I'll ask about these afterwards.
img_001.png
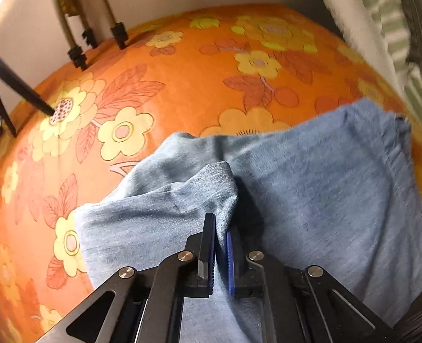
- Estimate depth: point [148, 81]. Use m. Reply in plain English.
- Point [148, 81] has a depth from the camera of 0.220 metres.
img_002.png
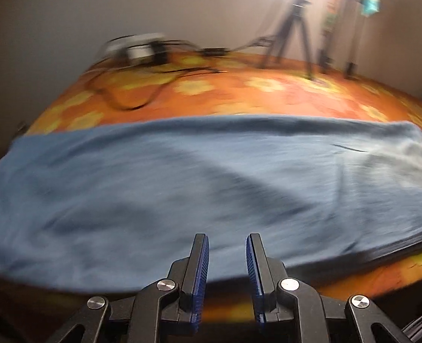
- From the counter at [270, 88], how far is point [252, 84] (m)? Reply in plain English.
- distance from the counter at [270, 88] to point [252, 84] is roughly 0.039 metres
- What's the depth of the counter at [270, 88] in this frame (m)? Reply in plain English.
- The distance between the camera and the counter at [270, 88] comes out to 0.432 metres.
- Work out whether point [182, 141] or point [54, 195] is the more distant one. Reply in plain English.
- Checking point [182, 141] against point [54, 195], the farther from the camera turns out to be point [182, 141].
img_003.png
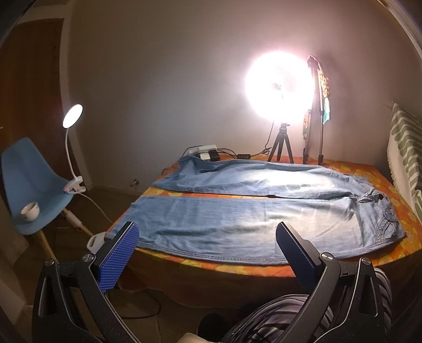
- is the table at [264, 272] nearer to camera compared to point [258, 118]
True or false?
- true
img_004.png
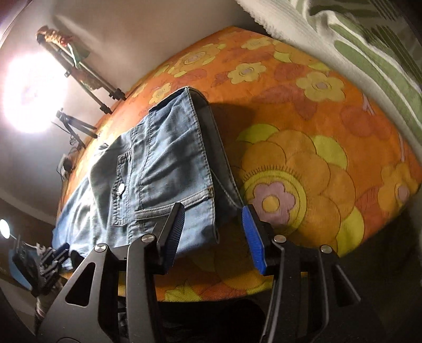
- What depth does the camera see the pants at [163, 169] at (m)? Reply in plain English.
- The distance between the lens and the pants at [163, 169] is 0.155 metres.
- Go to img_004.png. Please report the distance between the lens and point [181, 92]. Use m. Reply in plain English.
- Point [181, 92] sits 0.193 metres from the camera.
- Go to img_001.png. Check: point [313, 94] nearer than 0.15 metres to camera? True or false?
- false
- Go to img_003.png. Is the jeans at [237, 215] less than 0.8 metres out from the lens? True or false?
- true
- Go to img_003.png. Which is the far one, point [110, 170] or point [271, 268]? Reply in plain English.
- Checking point [110, 170] against point [271, 268], the farther from the camera turns out to be point [110, 170].
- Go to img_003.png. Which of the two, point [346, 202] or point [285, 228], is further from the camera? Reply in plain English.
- Seen from the camera, of point [346, 202] and point [285, 228] the further one is point [346, 202].
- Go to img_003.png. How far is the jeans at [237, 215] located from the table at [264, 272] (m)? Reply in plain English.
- The jeans at [237, 215] and the table at [264, 272] sit about 0.176 metres from each other.
